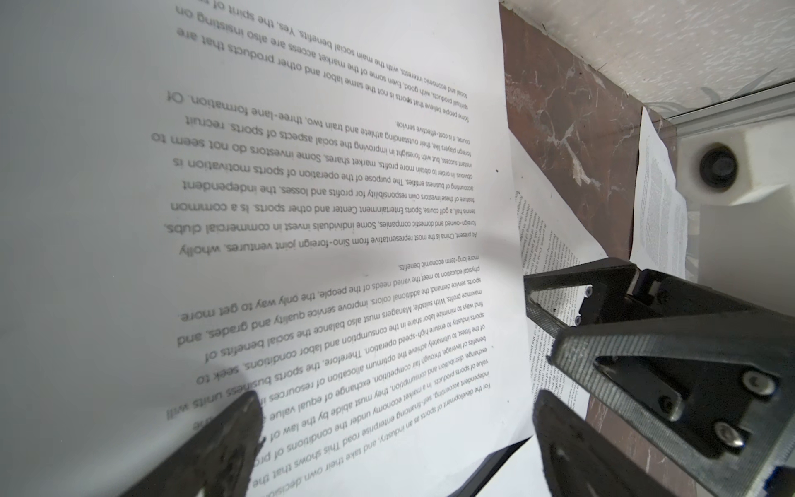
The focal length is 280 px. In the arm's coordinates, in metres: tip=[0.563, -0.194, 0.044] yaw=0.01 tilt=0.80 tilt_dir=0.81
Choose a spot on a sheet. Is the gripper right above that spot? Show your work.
Sheet: pixel (258, 221)
Spot straight below the gripper: (351, 379)
Offset right in the image ≈ -0.038 m
Offset up in the image ≈ 0.060 m
Image right, in the arm's axes = (cos(yaw), sin(yaw)) = (cos(0.01), sin(0.01)) = (1.000, 0.010)
Image up, in the arm's axes = (-sin(yaw), cos(yaw)) = (-0.010, 1.000)
Move = offset right × image right + offset up × image up = -0.038 × (1.000, 0.010) + 0.060 × (-0.010, 1.000) = (-0.039, 0.060) m
New position = tip + move = (0.563, -0.194) + (-0.039, 0.060) = (0.524, -0.134) m
Length of the move = √((-0.039)² + 0.060²) = 0.072 m
Lined up (within 0.02 m)? 0.072 ≥ 0.02, so no
